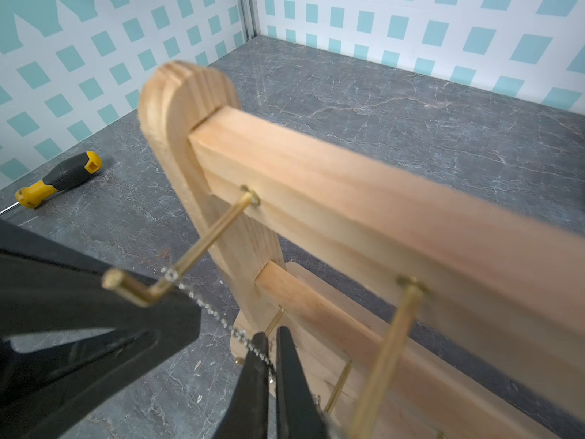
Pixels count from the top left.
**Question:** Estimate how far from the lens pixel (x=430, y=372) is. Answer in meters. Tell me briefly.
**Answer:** The estimated depth of pixel (x=430, y=372) from the camera is 0.112 m.

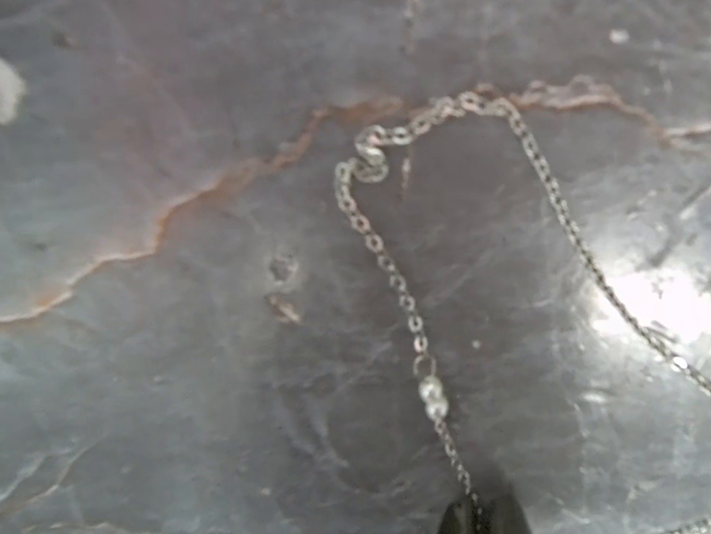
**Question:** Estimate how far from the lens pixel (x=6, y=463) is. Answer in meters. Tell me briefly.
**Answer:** The estimated depth of pixel (x=6, y=463) from the camera is 0.102 m.

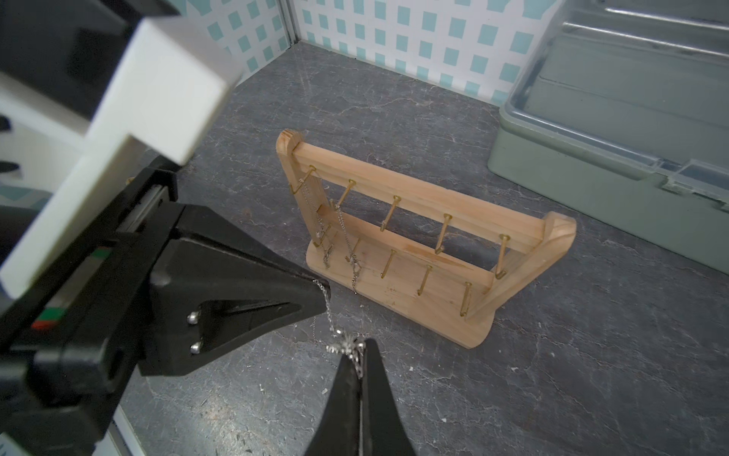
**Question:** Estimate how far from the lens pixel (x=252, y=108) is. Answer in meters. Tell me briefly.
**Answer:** The estimated depth of pixel (x=252, y=108) from the camera is 0.573 m.

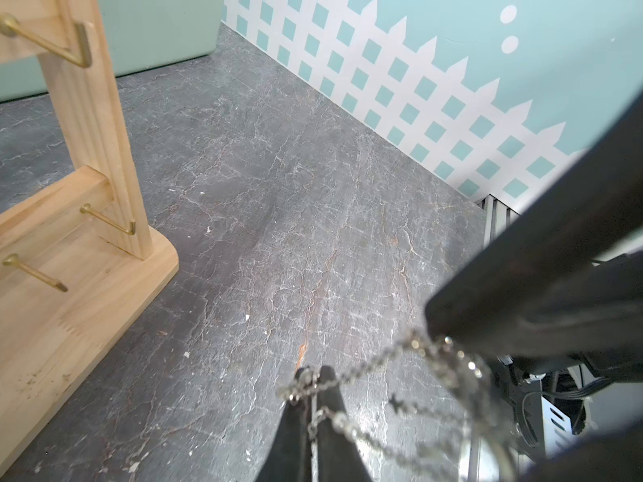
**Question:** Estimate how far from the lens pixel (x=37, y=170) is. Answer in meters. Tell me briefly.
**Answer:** The estimated depth of pixel (x=37, y=170) from the camera is 0.238 m.

